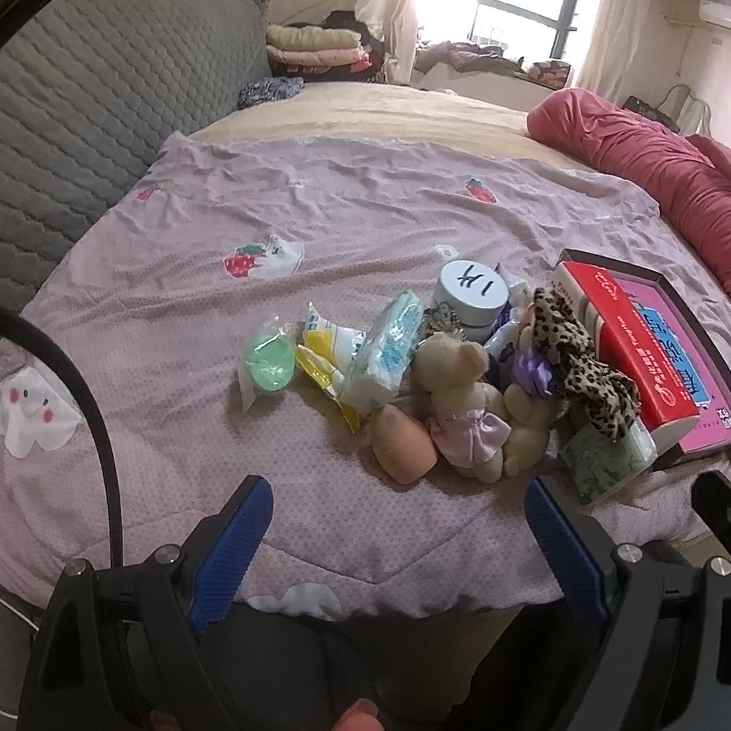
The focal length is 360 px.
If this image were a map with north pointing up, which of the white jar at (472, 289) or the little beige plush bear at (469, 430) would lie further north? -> the white jar
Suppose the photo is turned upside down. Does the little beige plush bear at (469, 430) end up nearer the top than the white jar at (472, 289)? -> yes
